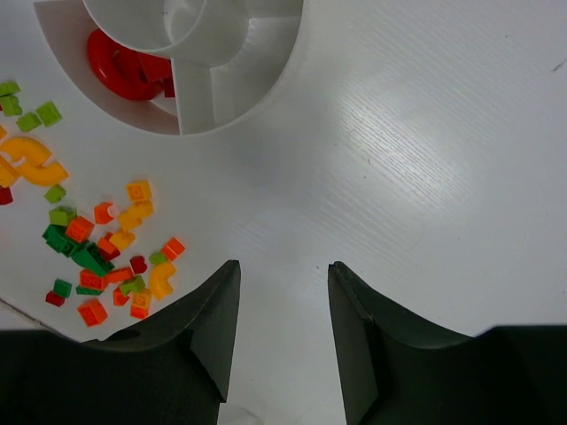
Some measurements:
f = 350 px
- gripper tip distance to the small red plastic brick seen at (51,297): 0.32 meters
